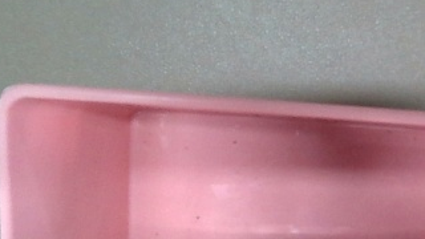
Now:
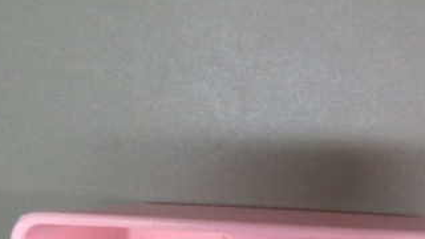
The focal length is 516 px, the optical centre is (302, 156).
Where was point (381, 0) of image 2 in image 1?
out of view
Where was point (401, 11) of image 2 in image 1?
out of view
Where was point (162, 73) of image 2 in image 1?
out of view
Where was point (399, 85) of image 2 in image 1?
out of view
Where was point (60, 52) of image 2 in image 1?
out of view
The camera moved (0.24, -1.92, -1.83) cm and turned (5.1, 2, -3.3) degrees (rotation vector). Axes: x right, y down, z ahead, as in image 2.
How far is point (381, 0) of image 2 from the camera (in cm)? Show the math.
In image 1: out of view, so can't triangulate
Estimated depth ≈ 20.9 cm
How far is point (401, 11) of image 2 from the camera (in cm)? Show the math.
In image 1: out of view, so can't triangulate
Estimated depth ≈ 20.9 cm
